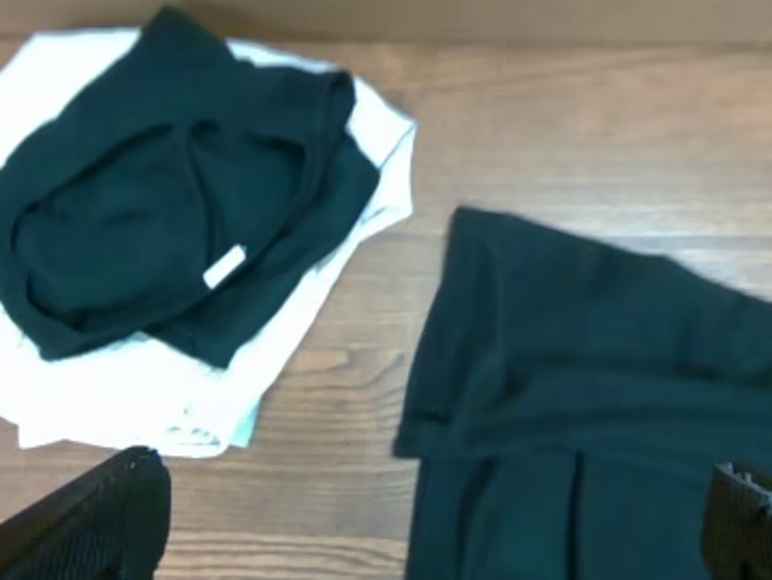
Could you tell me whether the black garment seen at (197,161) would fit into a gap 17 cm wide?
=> No
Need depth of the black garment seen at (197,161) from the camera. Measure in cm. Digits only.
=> 40.5
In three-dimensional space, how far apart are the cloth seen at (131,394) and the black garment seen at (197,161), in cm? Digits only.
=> 14.5
